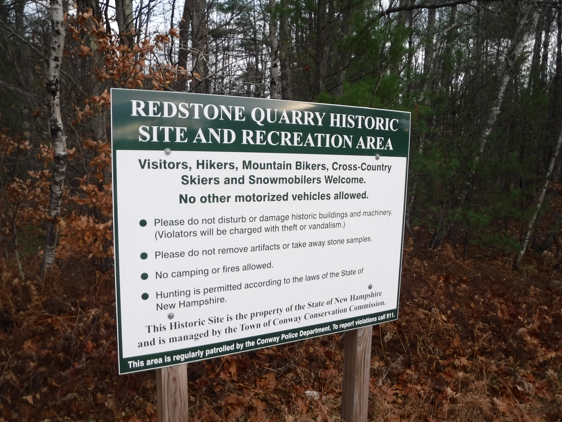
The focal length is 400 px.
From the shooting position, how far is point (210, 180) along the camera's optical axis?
1934mm

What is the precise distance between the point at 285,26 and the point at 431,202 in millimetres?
5581

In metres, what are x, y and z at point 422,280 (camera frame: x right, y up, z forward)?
(2.41, -1.18, 6.82)

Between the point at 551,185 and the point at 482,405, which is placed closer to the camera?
the point at 482,405

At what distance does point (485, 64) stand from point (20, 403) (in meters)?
12.8

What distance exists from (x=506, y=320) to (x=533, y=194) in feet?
21.6

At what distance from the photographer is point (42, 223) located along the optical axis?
8.04m

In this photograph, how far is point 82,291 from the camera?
505 cm

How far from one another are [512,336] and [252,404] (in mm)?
3394

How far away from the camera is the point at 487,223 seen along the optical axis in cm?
932

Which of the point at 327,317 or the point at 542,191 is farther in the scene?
the point at 542,191

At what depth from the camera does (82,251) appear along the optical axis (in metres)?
6.87

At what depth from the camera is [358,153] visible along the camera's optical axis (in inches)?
93.8

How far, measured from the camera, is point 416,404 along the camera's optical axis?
11.9 ft

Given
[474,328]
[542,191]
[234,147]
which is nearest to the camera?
[234,147]

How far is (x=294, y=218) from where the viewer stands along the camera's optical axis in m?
2.19

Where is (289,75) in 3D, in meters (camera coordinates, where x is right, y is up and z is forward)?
(0.16, 2.52, 7.52)

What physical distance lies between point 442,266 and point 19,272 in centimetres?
754

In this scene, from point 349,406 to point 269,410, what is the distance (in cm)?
112

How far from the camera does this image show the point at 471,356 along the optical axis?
14.8 ft

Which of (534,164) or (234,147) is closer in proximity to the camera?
(234,147)

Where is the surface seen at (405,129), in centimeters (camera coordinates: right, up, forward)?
(80, 52, 258)

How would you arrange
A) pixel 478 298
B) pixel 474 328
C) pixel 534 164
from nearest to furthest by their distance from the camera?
pixel 474 328
pixel 478 298
pixel 534 164
